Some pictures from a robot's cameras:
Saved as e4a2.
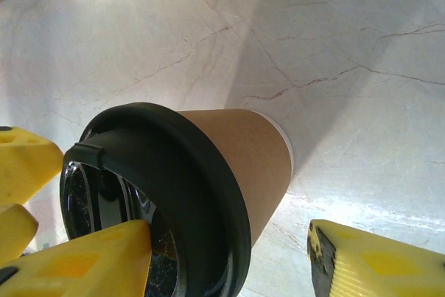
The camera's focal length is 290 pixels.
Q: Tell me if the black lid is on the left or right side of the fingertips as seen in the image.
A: left
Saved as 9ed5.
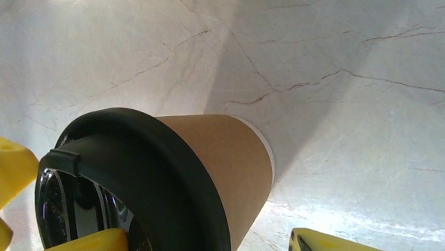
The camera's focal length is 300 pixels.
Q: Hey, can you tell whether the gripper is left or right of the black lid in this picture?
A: right
